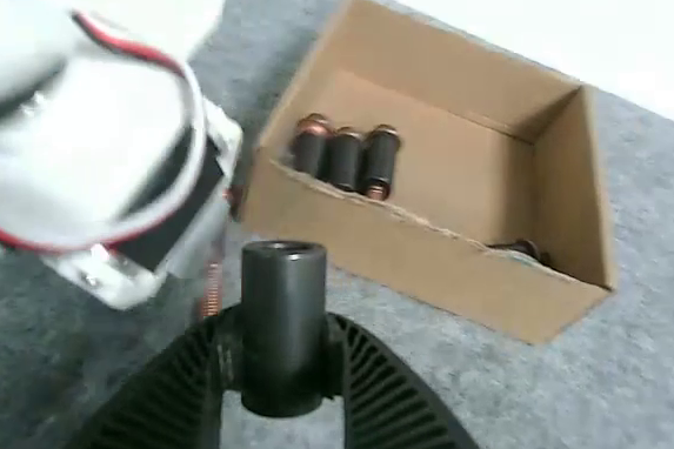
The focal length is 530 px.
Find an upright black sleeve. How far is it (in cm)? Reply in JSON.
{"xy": [282, 316], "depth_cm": 10.7}
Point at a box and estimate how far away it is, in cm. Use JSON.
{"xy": [415, 255], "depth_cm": 22.2}
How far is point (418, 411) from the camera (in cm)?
9.0
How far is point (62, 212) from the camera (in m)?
0.11
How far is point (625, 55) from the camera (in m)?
0.41
